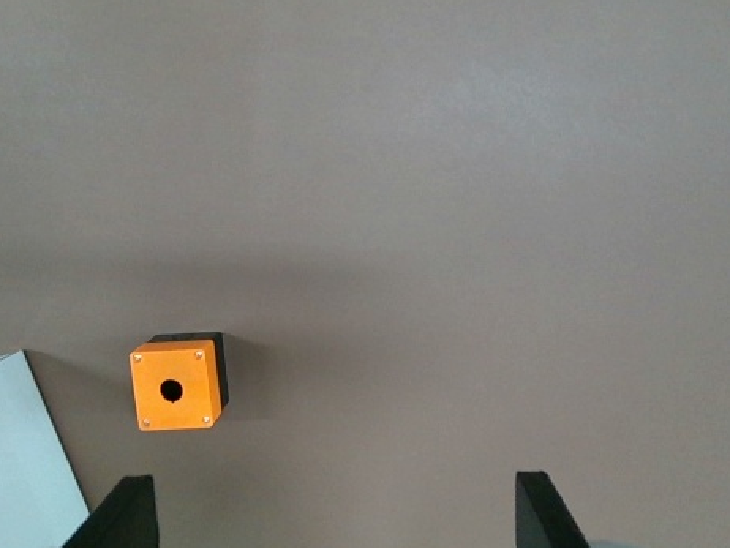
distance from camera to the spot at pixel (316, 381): 63.5 centimeters
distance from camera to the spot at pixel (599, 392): 62.4 centimeters
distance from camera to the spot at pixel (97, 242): 61.8 centimeters
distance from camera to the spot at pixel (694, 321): 60.7 centimeters
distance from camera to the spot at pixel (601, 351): 61.7 centimeters
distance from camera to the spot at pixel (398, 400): 63.5 centimeters
